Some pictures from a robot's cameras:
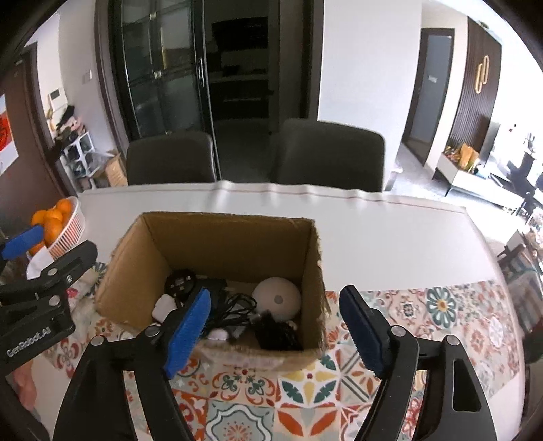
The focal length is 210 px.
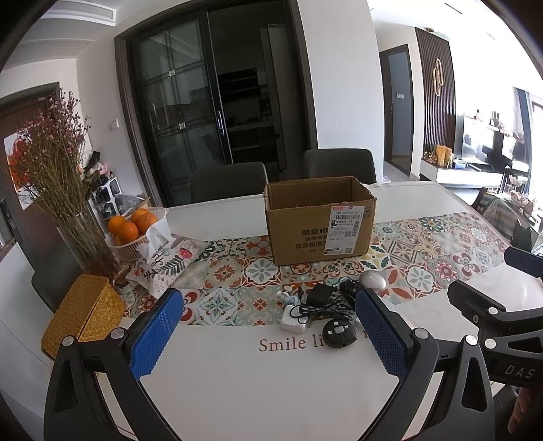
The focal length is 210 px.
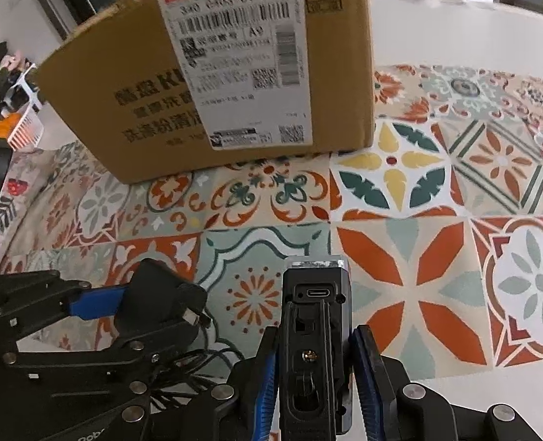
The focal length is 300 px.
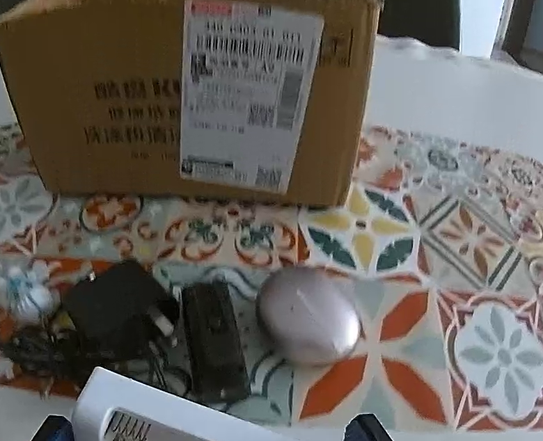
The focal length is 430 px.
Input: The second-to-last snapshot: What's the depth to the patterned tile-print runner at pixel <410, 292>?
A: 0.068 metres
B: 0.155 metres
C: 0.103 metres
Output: B: 0.155 metres
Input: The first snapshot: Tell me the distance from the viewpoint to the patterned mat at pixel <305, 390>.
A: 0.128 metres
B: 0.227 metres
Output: B: 0.227 metres
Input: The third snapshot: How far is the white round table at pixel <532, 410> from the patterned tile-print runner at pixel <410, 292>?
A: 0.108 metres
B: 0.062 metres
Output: A: 0.108 metres
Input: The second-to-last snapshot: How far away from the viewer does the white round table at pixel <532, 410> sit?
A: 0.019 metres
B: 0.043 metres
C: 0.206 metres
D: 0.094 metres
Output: D: 0.094 metres
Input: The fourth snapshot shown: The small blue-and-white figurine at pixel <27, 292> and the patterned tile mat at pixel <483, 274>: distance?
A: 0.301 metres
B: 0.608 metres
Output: A: 0.301 metres
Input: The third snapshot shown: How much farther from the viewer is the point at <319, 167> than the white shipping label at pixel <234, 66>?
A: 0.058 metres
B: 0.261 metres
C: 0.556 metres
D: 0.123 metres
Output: A: 0.058 metres
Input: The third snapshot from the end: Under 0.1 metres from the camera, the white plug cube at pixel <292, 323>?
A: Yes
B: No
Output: B: No
